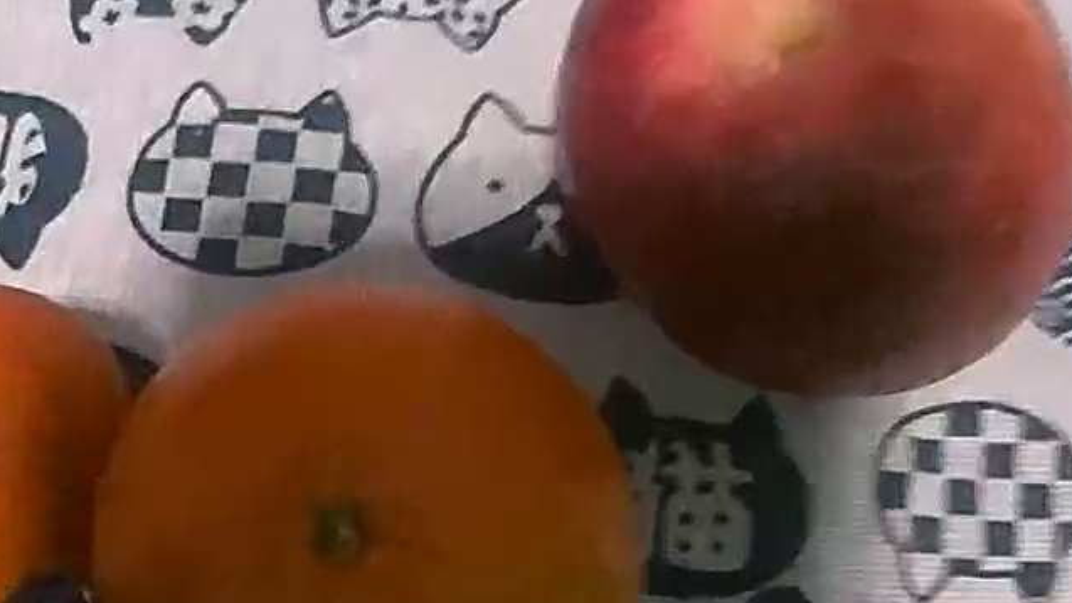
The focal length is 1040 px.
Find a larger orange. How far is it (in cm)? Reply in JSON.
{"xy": [360, 517], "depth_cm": 10.0}
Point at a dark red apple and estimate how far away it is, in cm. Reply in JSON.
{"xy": [818, 98], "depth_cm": 11.0}
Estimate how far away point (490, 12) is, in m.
0.176
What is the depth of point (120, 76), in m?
0.173
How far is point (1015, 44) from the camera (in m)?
0.104
